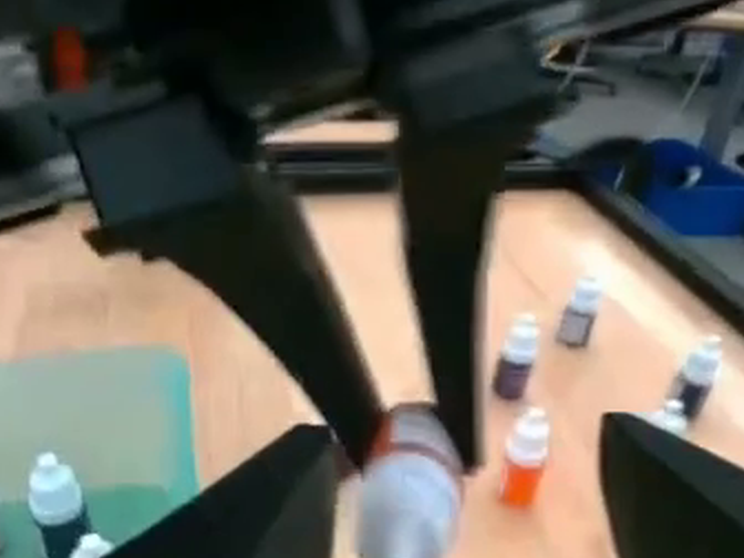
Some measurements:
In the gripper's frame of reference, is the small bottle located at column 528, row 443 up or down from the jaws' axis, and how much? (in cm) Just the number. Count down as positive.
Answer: 10.5
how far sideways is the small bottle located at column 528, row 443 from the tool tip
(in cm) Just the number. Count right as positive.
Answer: 4.4
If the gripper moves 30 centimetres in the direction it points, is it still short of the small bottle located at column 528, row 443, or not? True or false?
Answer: false
